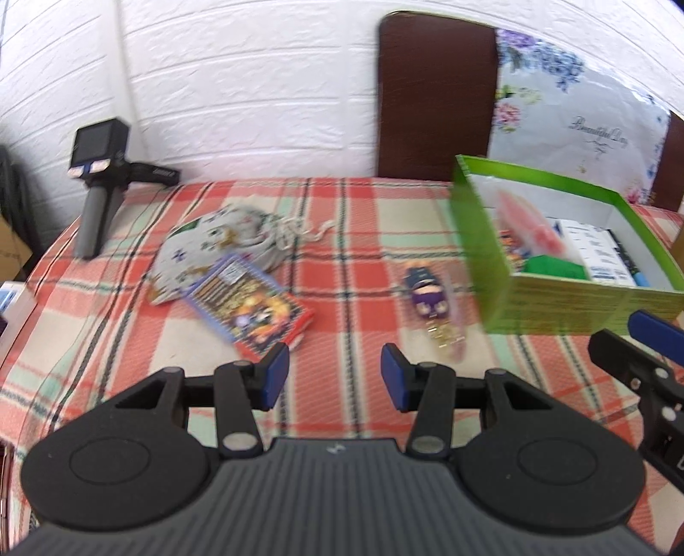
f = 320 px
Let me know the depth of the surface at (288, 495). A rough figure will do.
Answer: 5 centimeters
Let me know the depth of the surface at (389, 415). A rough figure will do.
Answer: 19 centimeters
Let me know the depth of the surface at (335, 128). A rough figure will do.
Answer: 41 centimeters
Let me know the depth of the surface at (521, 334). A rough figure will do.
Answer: 23 centimeters
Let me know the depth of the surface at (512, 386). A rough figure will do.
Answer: 8 centimeters
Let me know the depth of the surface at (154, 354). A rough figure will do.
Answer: 22 centimeters
